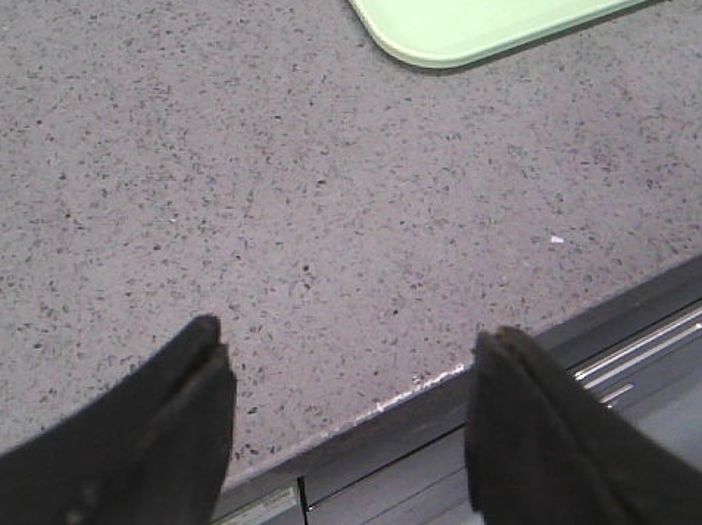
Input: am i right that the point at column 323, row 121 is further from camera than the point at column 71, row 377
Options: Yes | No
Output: Yes
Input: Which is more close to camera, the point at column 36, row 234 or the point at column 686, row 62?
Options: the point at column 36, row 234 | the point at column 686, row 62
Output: the point at column 36, row 234
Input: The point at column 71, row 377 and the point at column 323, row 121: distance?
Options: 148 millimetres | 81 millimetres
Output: 148 millimetres
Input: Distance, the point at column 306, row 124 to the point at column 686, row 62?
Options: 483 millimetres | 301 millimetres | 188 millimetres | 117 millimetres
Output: 188 millimetres
